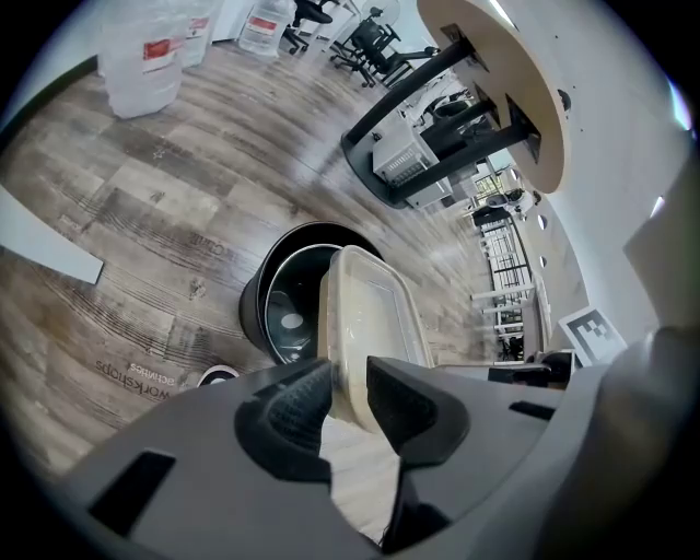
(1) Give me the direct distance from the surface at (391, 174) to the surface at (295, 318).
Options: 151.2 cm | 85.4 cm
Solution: 85.4 cm
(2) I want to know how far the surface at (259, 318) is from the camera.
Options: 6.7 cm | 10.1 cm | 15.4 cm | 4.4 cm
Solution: 15.4 cm
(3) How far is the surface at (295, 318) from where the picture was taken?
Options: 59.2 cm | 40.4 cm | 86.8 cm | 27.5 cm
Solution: 40.4 cm
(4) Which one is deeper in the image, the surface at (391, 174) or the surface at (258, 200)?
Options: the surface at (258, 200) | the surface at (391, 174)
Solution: the surface at (391, 174)
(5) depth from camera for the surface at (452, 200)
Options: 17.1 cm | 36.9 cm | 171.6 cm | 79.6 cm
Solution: 171.6 cm
